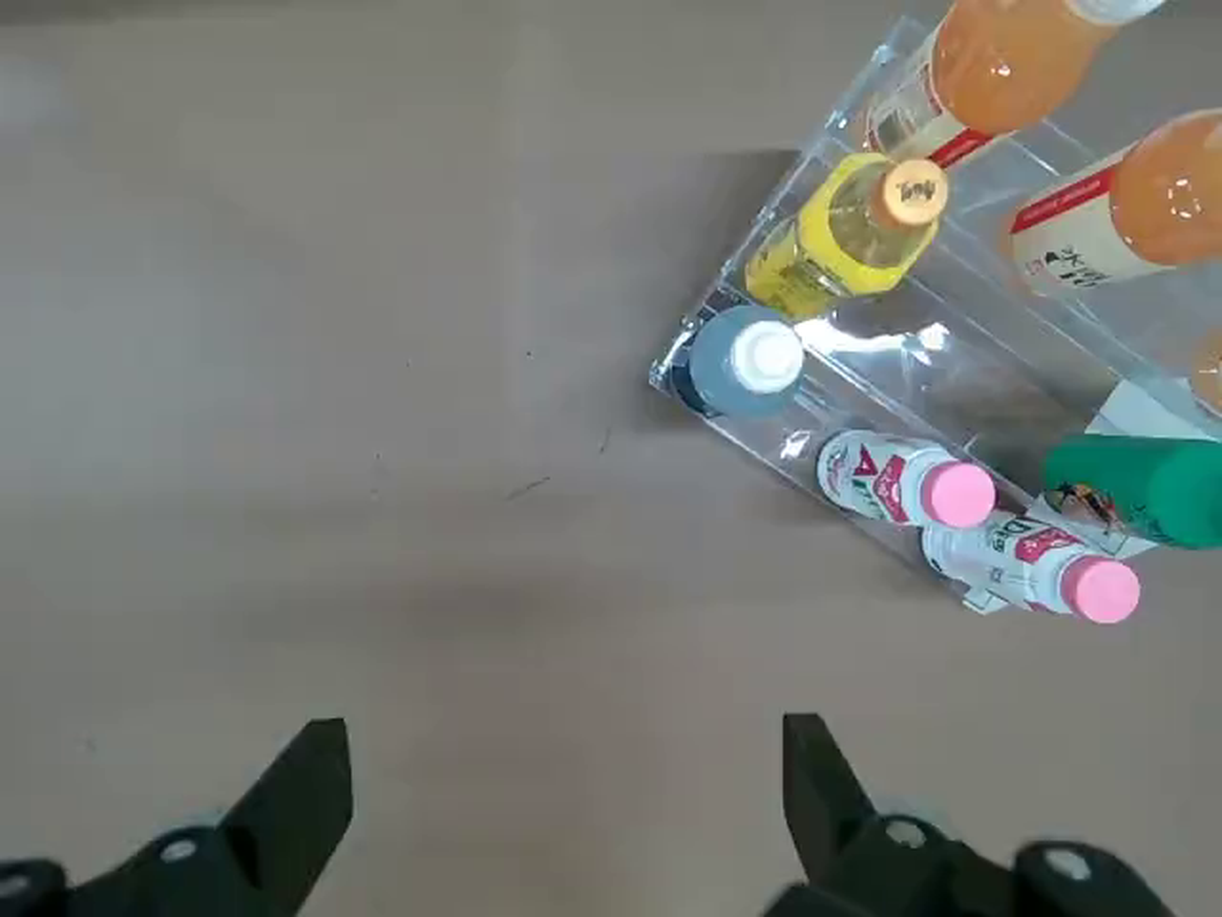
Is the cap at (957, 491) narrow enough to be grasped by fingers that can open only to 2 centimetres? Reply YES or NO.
NO

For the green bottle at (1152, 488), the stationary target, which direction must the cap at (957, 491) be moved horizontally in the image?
right

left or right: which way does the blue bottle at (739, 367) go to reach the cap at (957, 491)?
right

